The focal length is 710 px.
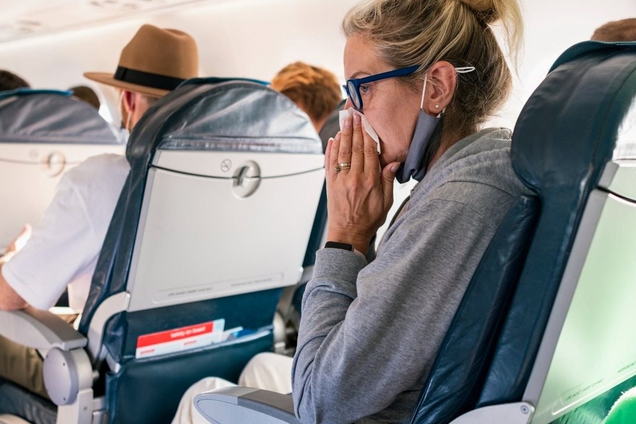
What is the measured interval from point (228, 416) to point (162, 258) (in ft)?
2.31

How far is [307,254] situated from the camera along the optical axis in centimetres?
304

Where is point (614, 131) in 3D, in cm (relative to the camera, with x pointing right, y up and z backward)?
(48, 13, -117)

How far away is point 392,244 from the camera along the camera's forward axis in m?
1.40

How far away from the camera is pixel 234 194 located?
2.37 meters

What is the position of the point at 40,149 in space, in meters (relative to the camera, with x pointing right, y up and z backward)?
(-1.33, 0.30, -3.37)

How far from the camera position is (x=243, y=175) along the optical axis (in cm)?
239

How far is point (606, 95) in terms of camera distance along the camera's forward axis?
3.90ft

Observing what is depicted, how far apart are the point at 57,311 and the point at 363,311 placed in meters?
1.96

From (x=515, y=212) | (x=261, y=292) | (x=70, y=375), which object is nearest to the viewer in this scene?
(x=515, y=212)

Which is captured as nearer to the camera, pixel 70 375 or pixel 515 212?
pixel 515 212

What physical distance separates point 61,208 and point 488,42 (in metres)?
1.48

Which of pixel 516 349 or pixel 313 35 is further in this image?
pixel 313 35

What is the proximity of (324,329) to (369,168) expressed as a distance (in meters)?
0.42

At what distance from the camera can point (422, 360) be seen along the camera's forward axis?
4.50 ft

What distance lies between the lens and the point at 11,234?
3.43 meters

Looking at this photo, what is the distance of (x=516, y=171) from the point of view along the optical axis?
4.12ft

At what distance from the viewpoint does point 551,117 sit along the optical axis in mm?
1212

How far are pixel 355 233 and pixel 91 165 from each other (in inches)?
44.8

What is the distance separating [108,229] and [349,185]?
964 mm

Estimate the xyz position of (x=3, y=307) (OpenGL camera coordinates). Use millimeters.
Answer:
(-1098, -333, -2462)

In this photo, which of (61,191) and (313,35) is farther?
(313,35)

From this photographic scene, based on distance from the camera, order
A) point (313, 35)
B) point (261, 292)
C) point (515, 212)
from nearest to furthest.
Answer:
point (515, 212) < point (261, 292) < point (313, 35)
